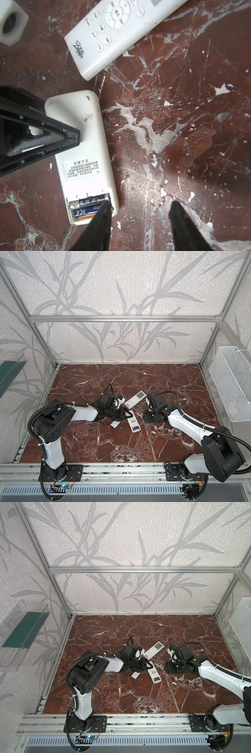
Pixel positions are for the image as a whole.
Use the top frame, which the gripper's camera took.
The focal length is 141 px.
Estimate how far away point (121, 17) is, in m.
0.138
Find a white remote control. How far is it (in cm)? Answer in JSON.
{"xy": [82, 156], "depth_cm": 15.1}
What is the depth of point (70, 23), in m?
0.177
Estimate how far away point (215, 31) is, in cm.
12.9
